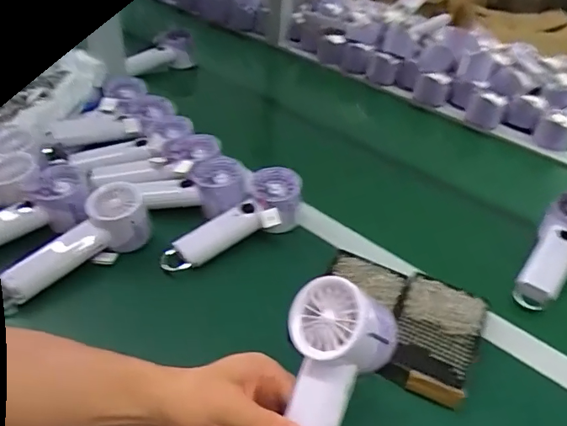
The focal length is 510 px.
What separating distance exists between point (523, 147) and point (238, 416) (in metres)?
0.791

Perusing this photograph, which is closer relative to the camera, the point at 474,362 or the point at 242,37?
the point at 474,362

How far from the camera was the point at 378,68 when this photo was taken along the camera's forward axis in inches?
44.57

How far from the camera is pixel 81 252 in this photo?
1.910ft

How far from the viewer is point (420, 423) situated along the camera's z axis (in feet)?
1.568

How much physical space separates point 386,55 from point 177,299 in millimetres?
723

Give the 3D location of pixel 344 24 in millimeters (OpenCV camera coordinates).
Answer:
(133, -409, 1111)

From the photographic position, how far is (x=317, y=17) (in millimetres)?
1108

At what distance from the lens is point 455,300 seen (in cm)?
57.1

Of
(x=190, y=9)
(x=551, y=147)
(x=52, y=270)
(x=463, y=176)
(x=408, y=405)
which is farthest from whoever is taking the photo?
(x=190, y=9)

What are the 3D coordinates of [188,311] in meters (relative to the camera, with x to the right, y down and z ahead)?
(-0.111, 0.114, 0.595)

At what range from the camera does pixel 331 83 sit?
113.2cm

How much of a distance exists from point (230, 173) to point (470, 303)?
329 mm

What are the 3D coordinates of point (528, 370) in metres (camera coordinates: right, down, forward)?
(0.254, 0.163, 0.528)

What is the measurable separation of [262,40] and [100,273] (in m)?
0.792

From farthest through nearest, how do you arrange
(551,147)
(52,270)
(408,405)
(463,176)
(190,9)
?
(190,9), (463,176), (551,147), (52,270), (408,405)

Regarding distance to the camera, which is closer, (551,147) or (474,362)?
(474,362)

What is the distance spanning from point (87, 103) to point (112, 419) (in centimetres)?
55.3

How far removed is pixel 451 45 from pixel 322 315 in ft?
2.628

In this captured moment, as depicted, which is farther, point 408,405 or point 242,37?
point 242,37

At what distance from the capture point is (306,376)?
1.257 ft

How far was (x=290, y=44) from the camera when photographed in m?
1.190

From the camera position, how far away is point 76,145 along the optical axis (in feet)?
2.338
